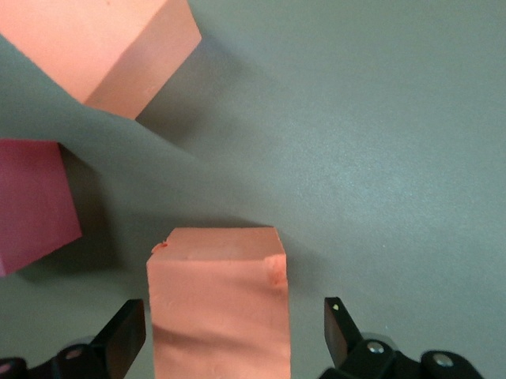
Query: Drag the pink block at column 39, row 223 horizontally toward the nearest side edge of the frame. Which of its sides is at the front, left or right?
Result: left
Query: To bring the orange block at column 111, row 51 and the gripper together by moving only the orange block at column 111, row 51, which way should it go in the camera view: right or left?
Result: right
Query: If the items were listed from top to bottom as they appear in the image, would the orange block at column 111, row 51 come after the pink block at column 39, row 223?
Result: no
Query: Would a line sliding down from the top of the photo reach the pink block at column 39, row 223 before the orange block at column 111, row 51?
Result: no
